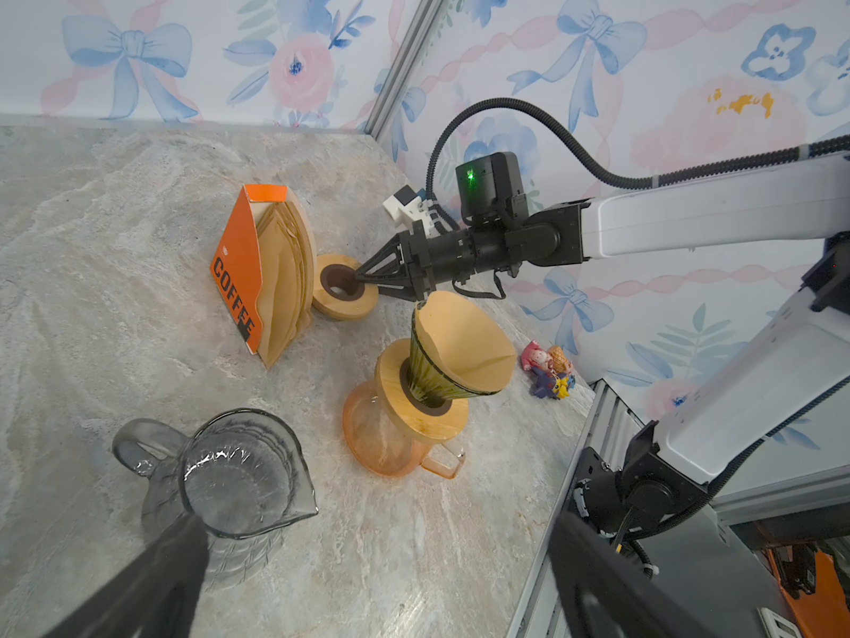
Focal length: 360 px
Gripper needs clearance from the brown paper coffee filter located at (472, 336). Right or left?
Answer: left
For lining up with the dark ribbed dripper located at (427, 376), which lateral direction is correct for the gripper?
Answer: right
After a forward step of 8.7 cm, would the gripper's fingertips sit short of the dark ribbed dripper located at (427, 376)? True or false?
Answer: true
